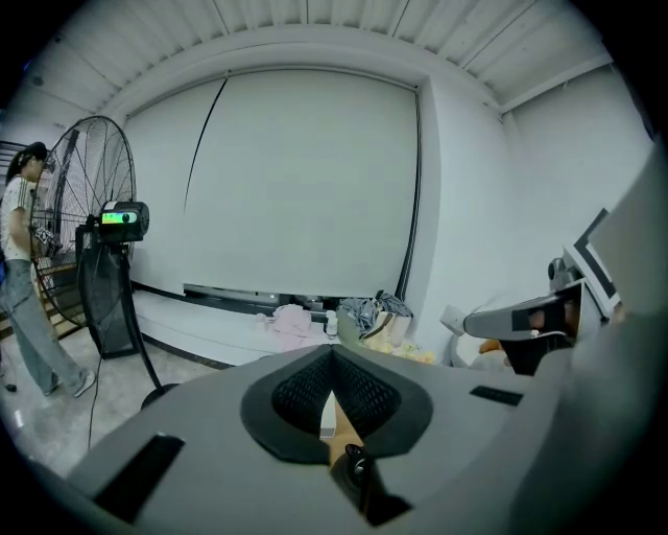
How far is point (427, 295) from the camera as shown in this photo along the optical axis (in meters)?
0.828

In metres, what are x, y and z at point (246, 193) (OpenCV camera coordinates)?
(-0.508, -0.462, 0.820)

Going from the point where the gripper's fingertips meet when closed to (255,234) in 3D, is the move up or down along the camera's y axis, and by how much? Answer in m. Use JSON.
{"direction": "up", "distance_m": 0.270}

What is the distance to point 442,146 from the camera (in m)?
0.680

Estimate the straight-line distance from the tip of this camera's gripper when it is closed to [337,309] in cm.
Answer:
92.1

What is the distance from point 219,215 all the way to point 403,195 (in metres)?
1.170

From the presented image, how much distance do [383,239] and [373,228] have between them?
10.1 cm

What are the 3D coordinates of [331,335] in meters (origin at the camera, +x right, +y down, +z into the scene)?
(-0.004, 0.412, 0.955)

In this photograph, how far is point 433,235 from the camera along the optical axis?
801 millimetres

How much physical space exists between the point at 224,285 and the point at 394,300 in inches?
42.58

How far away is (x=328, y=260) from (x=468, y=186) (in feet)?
3.306

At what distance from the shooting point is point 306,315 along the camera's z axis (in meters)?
1.023

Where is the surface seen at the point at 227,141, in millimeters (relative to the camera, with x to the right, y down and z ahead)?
(-679, -840, 736)

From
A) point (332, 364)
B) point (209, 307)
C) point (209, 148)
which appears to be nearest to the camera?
point (332, 364)

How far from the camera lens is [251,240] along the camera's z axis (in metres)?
0.875

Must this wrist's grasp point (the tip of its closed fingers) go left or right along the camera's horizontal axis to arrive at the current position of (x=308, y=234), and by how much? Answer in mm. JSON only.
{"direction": "left", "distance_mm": 147}

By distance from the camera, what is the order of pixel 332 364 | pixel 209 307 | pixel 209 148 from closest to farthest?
pixel 332 364 < pixel 209 148 < pixel 209 307

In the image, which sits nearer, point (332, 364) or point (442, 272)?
point (332, 364)

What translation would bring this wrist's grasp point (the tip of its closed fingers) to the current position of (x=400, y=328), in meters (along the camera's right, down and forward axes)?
(0.391, 0.284, 0.739)

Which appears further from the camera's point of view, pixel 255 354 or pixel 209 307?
pixel 209 307

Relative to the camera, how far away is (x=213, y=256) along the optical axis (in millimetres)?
863

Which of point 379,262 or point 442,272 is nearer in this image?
point 442,272

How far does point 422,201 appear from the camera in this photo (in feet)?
2.878

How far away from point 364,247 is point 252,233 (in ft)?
2.263

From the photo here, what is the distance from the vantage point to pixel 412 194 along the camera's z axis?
0.922 meters

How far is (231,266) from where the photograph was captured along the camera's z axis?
889 millimetres

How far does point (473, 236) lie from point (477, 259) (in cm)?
15.8
